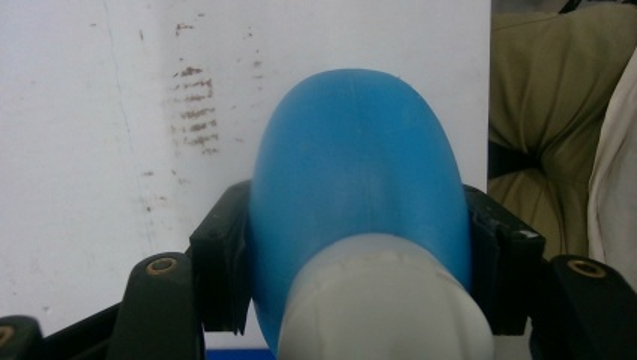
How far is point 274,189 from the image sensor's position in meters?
0.087

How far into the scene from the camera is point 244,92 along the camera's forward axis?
266 millimetres

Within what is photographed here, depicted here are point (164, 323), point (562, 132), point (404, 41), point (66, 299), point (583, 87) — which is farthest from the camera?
point (562, 132)

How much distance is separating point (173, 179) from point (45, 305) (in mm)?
184

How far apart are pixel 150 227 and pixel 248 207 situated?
0.239 m

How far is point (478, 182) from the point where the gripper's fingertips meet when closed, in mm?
204

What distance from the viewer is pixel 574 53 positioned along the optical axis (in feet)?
1.159

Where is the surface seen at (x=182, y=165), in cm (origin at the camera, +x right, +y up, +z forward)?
(-11.7, 1.3, 27.9)

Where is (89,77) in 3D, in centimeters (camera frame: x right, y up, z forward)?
(-19.0, 8.6, 26.8)

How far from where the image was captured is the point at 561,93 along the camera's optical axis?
371 millimetres

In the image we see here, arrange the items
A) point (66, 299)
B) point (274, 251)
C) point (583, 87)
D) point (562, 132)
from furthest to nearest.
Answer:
1. point (562, 132)
2. point (583, 87)
3. point (66, 299)
4. point (274, 251)

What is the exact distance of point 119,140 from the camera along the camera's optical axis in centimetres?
27.7

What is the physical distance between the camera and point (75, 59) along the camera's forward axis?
0.265 meters

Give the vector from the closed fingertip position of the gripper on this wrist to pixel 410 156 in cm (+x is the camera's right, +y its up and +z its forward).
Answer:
(1.4, 1.4, -2.9)

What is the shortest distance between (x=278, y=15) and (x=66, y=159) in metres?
0.220

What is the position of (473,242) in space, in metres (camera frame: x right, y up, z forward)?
(0.041, -0.016, 0.086)

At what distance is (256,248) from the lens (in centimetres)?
8.7

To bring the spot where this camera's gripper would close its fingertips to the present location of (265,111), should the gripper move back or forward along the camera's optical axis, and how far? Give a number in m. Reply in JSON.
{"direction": "forward", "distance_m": 0.155}

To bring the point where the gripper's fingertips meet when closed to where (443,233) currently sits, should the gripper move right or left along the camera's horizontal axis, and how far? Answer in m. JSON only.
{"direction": "right", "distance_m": 0.022}

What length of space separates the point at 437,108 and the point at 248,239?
0.733ft

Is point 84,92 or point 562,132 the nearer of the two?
point 84,92

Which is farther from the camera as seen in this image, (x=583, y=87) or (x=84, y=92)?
(x=583, y=87)

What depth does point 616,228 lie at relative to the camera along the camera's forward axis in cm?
35.2

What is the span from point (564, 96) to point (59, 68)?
0.507 meters

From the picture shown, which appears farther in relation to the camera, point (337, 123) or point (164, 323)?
point (337, 123)

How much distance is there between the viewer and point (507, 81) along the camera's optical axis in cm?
37.6

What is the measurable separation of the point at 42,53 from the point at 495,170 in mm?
541
